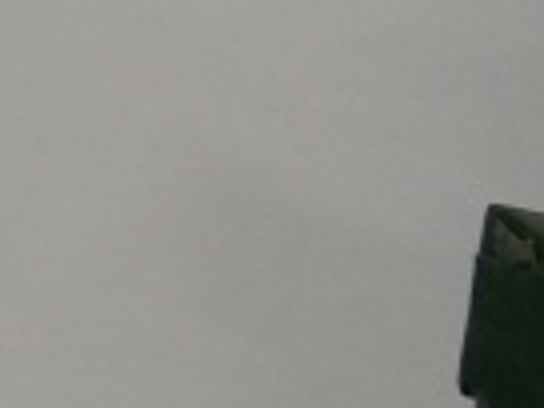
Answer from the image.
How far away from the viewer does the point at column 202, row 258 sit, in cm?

21.0 cm.

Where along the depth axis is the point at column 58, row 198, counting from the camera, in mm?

238 mm.

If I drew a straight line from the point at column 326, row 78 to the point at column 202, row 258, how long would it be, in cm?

5.5 cm.

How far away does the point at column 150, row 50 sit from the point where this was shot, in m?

0.254 m.

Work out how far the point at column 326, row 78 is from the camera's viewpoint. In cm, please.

22.4 cm.

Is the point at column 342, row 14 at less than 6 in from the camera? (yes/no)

No.

